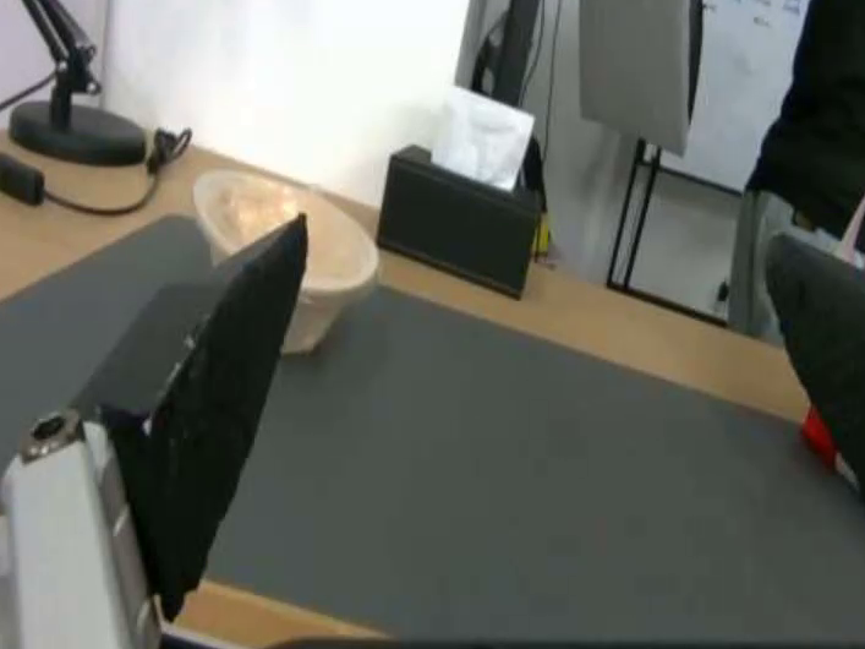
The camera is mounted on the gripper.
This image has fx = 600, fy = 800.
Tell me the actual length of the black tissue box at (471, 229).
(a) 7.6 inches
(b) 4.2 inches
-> a
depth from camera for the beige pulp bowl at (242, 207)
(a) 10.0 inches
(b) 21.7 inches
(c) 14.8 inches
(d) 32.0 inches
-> b
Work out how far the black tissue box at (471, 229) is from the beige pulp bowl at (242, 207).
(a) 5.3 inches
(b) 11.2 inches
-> b
